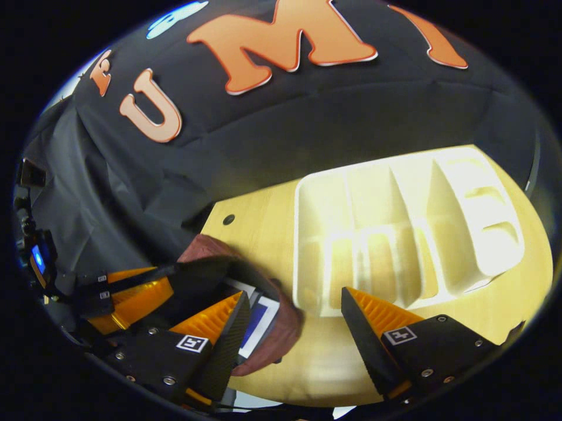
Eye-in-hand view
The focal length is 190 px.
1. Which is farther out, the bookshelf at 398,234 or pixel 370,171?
The bookshelf at 398,234.
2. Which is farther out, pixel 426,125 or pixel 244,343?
Pixel 426,125.
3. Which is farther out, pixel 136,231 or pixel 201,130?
Pixel 136,231.
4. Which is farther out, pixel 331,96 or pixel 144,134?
Pixel 144,134.
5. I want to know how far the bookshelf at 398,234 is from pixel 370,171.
Roughly 17.2 centimetres.
